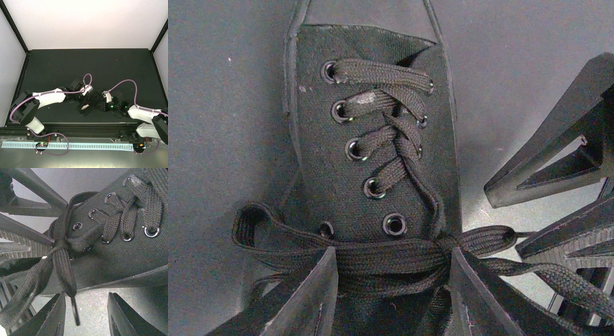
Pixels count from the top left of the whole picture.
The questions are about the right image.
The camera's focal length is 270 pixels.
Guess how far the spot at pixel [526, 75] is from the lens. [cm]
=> approximately 21.5 centimeters
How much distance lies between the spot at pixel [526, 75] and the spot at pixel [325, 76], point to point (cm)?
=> approximately 17.5 centimeters
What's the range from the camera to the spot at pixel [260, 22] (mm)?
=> approximately 142 millimeters
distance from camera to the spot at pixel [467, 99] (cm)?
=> approximately 19.0 centimeters
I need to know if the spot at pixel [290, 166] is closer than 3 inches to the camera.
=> no
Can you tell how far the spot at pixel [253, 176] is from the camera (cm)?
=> approximately 13.3 centimeters
